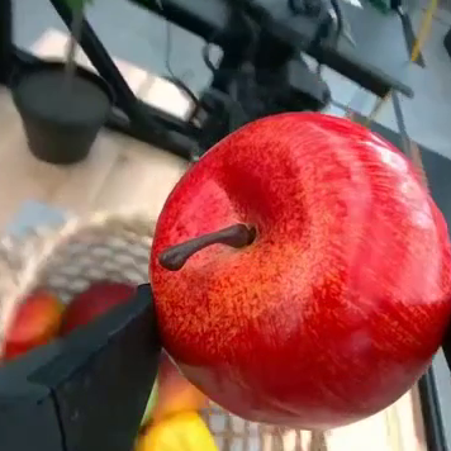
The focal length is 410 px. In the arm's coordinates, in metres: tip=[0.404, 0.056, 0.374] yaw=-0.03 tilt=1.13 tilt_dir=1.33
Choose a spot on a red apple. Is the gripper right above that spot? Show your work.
Red apple: at (304, 309)
Where the gripper would land: (306, 301)
Gap right in the picture ≈ -0.013 m
Gap up in the picture ≈ -0.016 m
Picture right, in the arm's axes = (cos(yaw), sin(yaw)) = (cos(-0.03), sin(-0.03)) = (1.000, -0.030)
Picture up, in the arm's axes = (-sin(yaw), cos(yaw)) = (0.030, 1.000)
Move = gap right × picture right + gap up × picture up = -0.013 × (1.000, -0.030) + (-0.016) × (0.030, 1.000) = (-0.013, -0.016) m
Target = tip + move = (0.404, 0.056) + (-0.013, -0.016) = (0.391, 0.040) m
Length of the move = √((-0.013)² + (-0.016)²) = 0.021 m
Lined up (within 0.02 m)? 0.021 ≥ 0.02, so no
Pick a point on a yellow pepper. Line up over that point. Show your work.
Yellow pepper: at (177, 436)
Where the gripper would land: (306, 301)
Gap right in the picture ≈ 0.043 m (measured parallel to the ground, though from here the point appears left of the landing spot)
Gap up in the picture ≈ 0.044 m (measured parallel to the ground, though from here the point appears below the landing spot)
Picture right, in the arm's axes = (cos(yaw), sin(yaw)) = (cos(-0.03), sin(-0.03)) = (1.000, -0.030)
Picture up, in the arm's axes = (-sin(yaw), cos(yaw)) = (0.030, 1.000)
Move = gap right × picture right + gap up × picture up = 0.043 × (1.000, -0.030) + 0.044 × (0.030, 1.000) = (0.044, 0.043) m
Target = tip + move = (0.404, 0.056) + (0.044, 0.043) = (0.448, 0.099) m
Length of the move = √(0.044² + 0.043²) = 0.062 m
Already lined up (within 0.02 m)? 0.062 ≥ 0.02, so no
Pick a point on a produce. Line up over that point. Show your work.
Produce: at (32, 331)
Where the gripper would land: (306, 301)
Gap right in the picture ≈ -0.101 m
Gap up in the picture ≈ 0.119 m (measured parallel to the ground, though from here the point appears below the landing spot)
Picture right, in the arm's axes = (cos(yaw), sin(yaw)) = (cos(-0.03), sin(-0.03)) = (1.000, -0.030)
Picture up, in the arm's axes = (-sin(yaw), cos(yaw)) = (0.030, 1.000)
Move = gap right × picture right + gap up × picture up = -0.101 × (1.000, -0.030) + 0.119 × (0.030, 1.000) = (-0.097, 0.122) m
Target = tip + move = (0.404, 0.056) + (-0.097, 0.122) = (0.307, 0.178) m
Length of the move = √((-0.097)² + 0.122²) = 0.156 m
Already lined up (within 0.02 m)? 0.156 ≥ 0.02, so no
